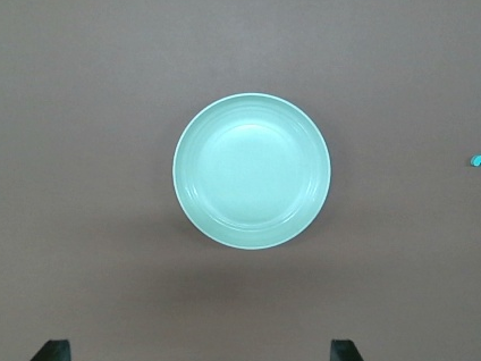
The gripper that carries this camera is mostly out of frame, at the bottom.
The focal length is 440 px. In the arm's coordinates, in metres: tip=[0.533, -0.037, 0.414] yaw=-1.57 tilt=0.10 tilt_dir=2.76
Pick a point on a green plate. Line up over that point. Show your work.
Green plate: at (251, 170)
Going straight down, the gripper lands at: (232, 174)
Offset right in the picture ~ 0.024 m
Offset up in the picture ~ 0.005 m
Picture right, in the arm's axes = (cos(yaw), sin(yaw)) = (cos(-1.57), sin(-1.57)) = (0.001, -1.000)
Picture up, in the arm's axes = (-sin(yaw), cos(yaw)) = (1.000, 0.001)
Move = offset right * picture right + offset up * picture up = 0.024 * (0.001, -1.000) + 0.005 * (1.000, 0.001) = (0.005, -0.024) m
Goal = tip + move = (0.533, -0.037) + (0.005, -0.024) = (0.538, -0.061) m
Length of the move = sqrt(0.005**2 + (-0.024)**2) = 0.025 m
Already lined up (within 0.02 m)? 0.025 >= 0.02, so no
